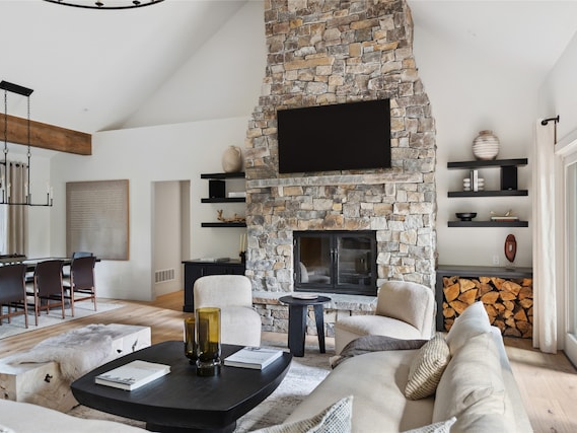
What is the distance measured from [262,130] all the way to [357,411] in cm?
429

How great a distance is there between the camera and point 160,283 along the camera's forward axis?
25.6ft

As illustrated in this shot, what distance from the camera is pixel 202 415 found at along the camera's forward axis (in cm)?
201

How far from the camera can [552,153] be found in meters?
4.41

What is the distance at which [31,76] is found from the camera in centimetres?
583

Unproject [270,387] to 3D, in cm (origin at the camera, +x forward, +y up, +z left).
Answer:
(238, -90, 10)

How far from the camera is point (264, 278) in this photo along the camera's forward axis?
18.5ft

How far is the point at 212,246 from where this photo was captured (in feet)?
22.3

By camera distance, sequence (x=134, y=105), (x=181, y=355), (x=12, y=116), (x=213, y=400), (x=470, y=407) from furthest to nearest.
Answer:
1. (x=134, y=105)
2. (x=12, y=116)
3. (x=181, y=355)
4. (x=213, y=400)
5. (x=470, y=407)

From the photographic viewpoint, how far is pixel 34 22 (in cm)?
512

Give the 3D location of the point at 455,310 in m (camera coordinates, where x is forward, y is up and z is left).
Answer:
(5.20, -1.07, -1.90)

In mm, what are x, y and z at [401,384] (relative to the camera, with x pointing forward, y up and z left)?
(2303, -849, -567)

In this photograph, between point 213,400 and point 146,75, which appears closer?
point 213,400

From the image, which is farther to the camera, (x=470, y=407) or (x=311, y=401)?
(x=311, y=401)

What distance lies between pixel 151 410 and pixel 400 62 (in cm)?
445

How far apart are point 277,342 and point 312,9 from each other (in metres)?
3.94

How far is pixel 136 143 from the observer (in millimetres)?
7367

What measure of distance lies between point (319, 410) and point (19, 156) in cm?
752

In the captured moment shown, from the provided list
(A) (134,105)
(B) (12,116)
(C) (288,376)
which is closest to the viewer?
(C) (288,376)

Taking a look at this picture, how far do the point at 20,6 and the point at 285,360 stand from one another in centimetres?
475

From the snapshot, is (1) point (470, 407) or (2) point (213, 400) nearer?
(1) point (470, 407)

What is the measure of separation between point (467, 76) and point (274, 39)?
7.98 ft

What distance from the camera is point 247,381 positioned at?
7.82 feet
